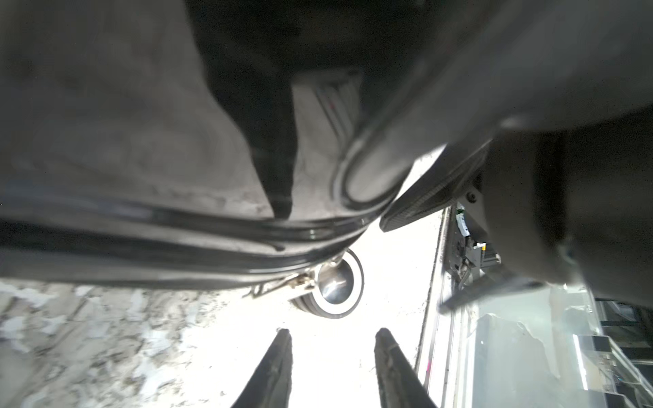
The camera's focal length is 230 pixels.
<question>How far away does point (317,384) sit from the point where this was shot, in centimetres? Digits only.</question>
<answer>19.4</answer>
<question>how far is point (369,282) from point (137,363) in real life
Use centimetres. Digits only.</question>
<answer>20.2</answer>
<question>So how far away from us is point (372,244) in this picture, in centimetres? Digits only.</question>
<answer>27.6</answer>
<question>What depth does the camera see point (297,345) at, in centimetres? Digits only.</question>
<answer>19.6</answer>
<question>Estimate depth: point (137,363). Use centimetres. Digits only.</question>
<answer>14.1</answer>
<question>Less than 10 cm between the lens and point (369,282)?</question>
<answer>No</answer>
